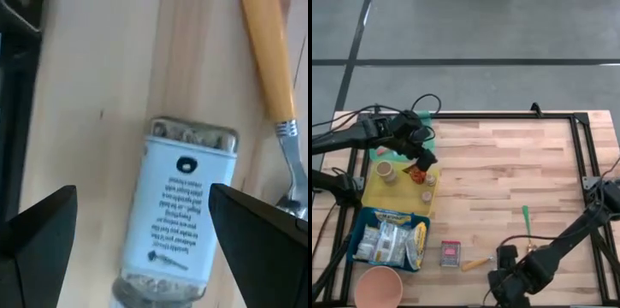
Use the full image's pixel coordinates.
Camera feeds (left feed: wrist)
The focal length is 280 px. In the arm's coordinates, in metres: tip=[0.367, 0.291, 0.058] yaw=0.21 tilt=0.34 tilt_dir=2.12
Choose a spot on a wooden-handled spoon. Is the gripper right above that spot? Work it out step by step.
Wooden-handled spoon: pixel (271, 68)
Spot straight below the gripper: (150, 190)
Offset right in the image ≈ 0.067 m
Offset up in the image ≈ 0.063 m
Image right, in the arm's axes = (cos(yaw), sin(yaw)) = (cos(0.21), sin(0.21)) = (0.978, 0.208)
Image up, in the arm's axes = (-sin(yaw), cos(yaw)) = (-0.208, 0.978)
Move = offset right * image right + offset up * image up = 0.067 * (0.978, 0.208) + 0.063 * (-0.208, 0.978) = (0.052, 0.076) m
Goal = tip + move = (0.367, 0.291) + (0.052, 0.076) = (0.419, 0.367) m
Distance to move = sqrt(0.052^2 + 0.076^2) = 0.092 m
Lined up (within 0.02 m)? 0.092 >= 0.02, so no
